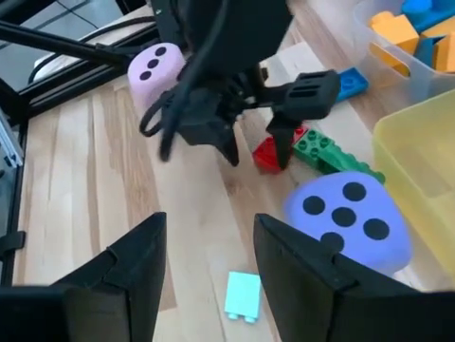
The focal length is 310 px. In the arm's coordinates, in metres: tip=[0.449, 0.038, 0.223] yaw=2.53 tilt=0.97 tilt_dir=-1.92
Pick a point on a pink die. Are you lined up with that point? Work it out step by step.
Pink die: pixel (155, 66)
Where the gripper would land if lowered straight down: (280, 313)
Error right in the image ≈ -0.102 m
Error up in the image ≈ 0.289 m
Image right, in the arm's axes = (cos(yaw), sin(yaw)) = (cos(2.53), sin(2.53)) = (-0.819, 0.574)
Image up, in the arm's axes = (-sin(yaw), cos(yaw)) = (-0.574, -0.819)
Move = error right * image right + error up * image up = -0.102 * (-0.819, 0.574) + 0.289 * (-0.574, -0.819) = (-0.082, -0.295) m
Target = tip + move = (0.449, 0.038) + (-0.082, -0.295) = (0.367, -0.257) m
Distance to move = sqrt((-0.082)^2 + (-0.295)^2) = 0.306 m
Lined up (within 0.02 m)? 0.306 >= 0.02, so no
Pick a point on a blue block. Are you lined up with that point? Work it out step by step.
Blue block: pixel (354, 82)
Where the gripper would land if lowered straight down: (280, 313)
Error right in the image ≈ 0.127 m
Error up in the image ≈ 0.243 m
Image right, in the arm's axes = (cos(yaw), sin(yaw)) = (cos(2.53), sin(2.53)) = (-0.819, 0.574)
Image up, in the arm's axes = (-sin(yaw), cos(yaw)) = (-0.574, -0.819)
Move = error right * image right + error up * image up = 0.127 * (-0.819, 0.574) + 0.243 * (-0.574, -0.819) = (-0.243, -0.126) m
Target = tip + move = (0.449, 0.038) + (-0.243, -0.126) = (0.206, -0.088) m
Distance to move = sqrt((-0.243)^2 + (-0.126)^2) = 0.274 m
Lined up (within 0.02 m)? 0.274 >= 0.02, so no
